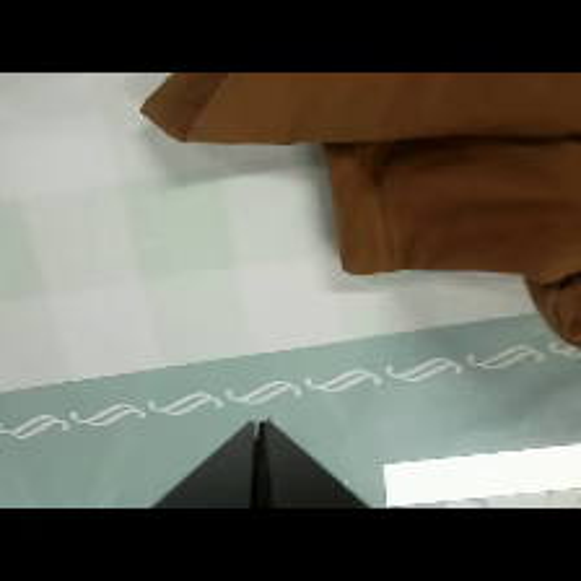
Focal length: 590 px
Which one is deeper in the image, the spot at pixel (x=50, y=206) or the spot at pixel (x=247, y=450)? Return JSON. Answer: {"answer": "spot at pixel (x=50, y=206)"}
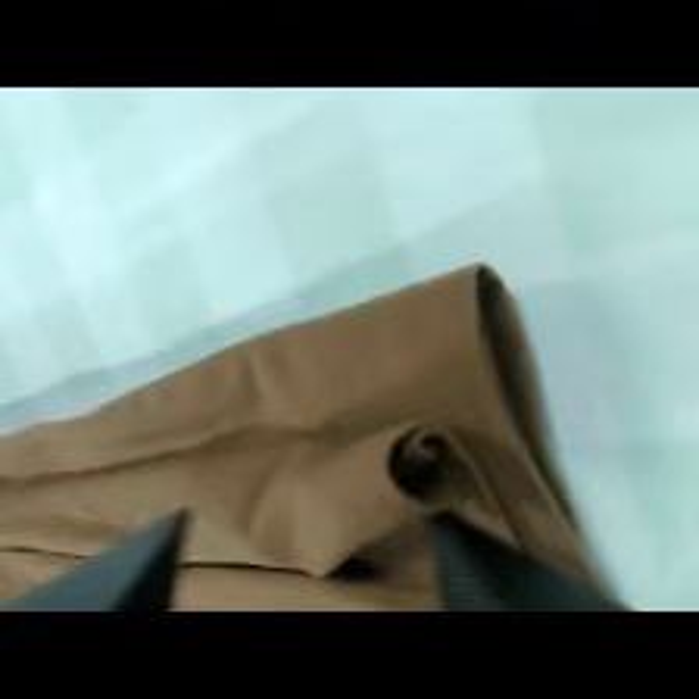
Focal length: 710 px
Which one is deeper in the image, the spot at pixel (x=669, y=563) or the spot at pixel (x=659, y=188)? Return JSON. Answer: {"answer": "spot at pixel (x=669, y=563)"}
